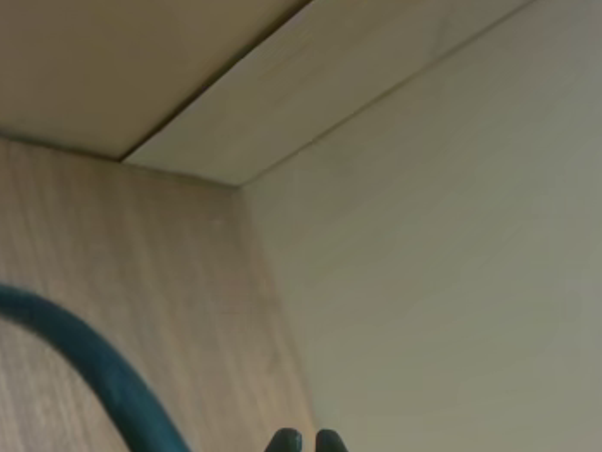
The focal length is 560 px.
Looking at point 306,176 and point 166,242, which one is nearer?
point 166,242

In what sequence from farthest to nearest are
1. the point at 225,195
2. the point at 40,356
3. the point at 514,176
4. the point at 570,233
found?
the point at 225,195, the point at 514,176, the point at 570,233, the point at 40,356

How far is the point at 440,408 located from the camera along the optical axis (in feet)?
1.111

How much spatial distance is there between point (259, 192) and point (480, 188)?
16.7 centimetres

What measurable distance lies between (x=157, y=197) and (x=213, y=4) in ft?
0.535

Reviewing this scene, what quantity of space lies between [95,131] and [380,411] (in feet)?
0.807

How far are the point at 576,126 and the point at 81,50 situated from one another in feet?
0.835

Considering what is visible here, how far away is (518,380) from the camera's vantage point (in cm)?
31.2

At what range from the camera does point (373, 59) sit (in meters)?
0.330

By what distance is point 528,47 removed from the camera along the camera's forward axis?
0.324m

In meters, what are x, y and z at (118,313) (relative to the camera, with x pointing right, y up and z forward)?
(-0.103, -0.049, 0.314)

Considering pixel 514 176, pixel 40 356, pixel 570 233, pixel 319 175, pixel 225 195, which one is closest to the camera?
pixel 40 356

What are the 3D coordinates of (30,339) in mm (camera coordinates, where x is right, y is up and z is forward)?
(-130, -54, 267)

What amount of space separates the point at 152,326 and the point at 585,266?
24.6 cm

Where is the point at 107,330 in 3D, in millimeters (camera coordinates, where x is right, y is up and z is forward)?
(-105, -57, 304)

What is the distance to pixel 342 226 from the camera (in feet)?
1.272

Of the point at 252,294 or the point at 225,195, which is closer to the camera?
the point at 252,294

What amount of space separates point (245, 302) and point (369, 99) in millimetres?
165

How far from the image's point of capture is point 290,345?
40.8 cm

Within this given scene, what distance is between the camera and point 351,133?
0.388 metres

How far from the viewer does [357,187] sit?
1.255 ft

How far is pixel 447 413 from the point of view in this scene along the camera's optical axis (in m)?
0.335
